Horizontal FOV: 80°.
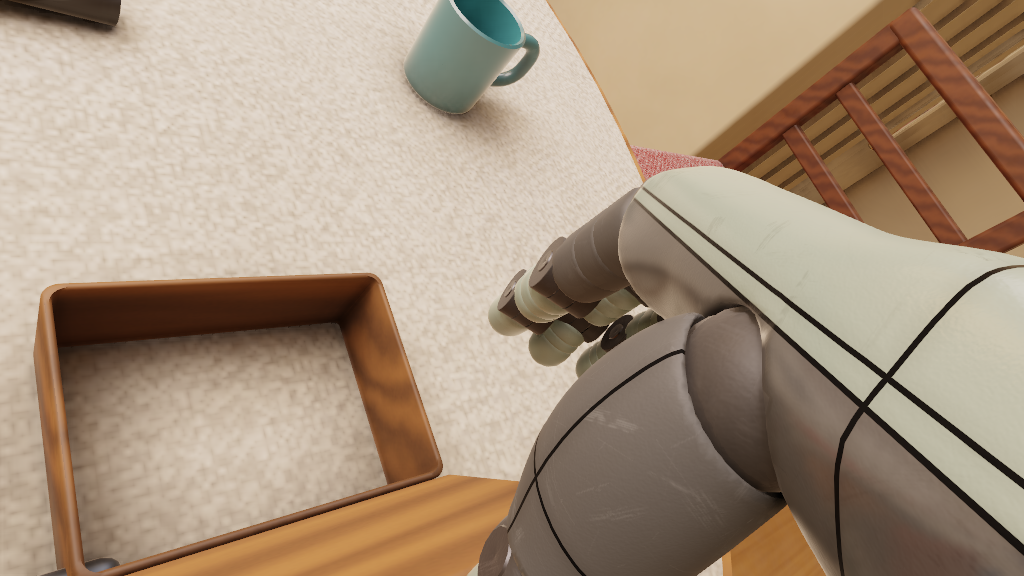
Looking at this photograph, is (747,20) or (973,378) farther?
(747,20)

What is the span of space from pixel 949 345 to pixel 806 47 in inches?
66.09

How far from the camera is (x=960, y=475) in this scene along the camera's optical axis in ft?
0.191

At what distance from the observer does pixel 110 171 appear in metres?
0.289

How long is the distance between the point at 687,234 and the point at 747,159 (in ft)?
4.311

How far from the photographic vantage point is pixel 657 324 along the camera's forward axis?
102 millimetres

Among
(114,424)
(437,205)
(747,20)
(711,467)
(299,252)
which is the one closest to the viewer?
(711,467)

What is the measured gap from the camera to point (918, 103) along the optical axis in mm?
2068

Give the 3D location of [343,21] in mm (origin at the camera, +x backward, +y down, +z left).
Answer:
(-451, -196, 124)

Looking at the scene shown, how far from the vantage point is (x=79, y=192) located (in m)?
0.276

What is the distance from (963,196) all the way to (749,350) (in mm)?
2832

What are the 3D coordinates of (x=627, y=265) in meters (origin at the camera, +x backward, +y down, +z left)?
(-0.136, -0.005, -0.026)

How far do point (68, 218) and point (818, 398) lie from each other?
30.4cm

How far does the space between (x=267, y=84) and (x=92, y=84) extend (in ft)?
0.308

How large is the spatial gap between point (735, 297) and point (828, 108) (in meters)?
1.949

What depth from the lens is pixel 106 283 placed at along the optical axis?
0.220 m

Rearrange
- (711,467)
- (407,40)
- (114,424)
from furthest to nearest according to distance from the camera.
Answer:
(407,40) → (114,424) → (711,467)

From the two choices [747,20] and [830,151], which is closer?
[747,20]

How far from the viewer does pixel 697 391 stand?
0.090 meters

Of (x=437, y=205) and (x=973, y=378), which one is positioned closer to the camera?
(x=973, y=378)

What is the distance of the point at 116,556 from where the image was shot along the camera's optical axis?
219 millimetres

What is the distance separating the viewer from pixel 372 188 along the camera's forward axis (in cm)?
38.3

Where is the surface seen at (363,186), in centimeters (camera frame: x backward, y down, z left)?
(-37.9, -6.3, 9.2)
